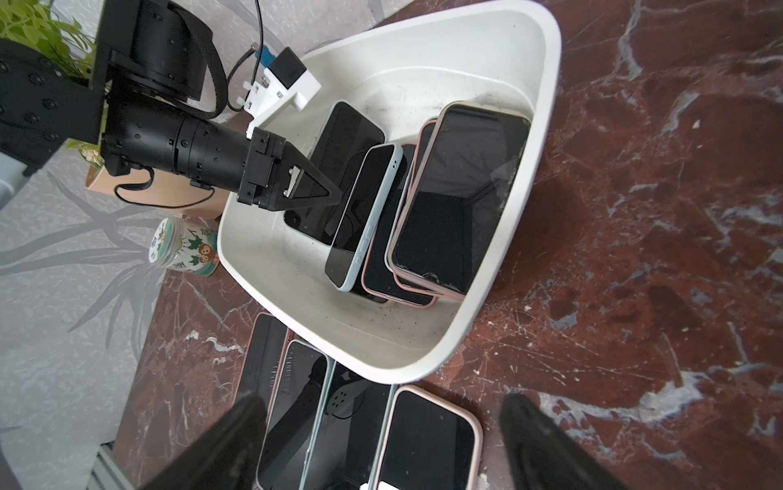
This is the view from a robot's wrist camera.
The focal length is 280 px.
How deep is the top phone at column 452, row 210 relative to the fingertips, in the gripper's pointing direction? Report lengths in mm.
about 153mm

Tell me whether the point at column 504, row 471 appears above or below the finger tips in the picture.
below

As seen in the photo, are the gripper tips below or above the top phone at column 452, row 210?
below

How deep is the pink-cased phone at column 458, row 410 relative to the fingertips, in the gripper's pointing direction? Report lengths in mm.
about 75mm

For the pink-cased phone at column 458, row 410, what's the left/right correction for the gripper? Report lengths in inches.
2.3in right

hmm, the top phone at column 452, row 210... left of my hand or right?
right

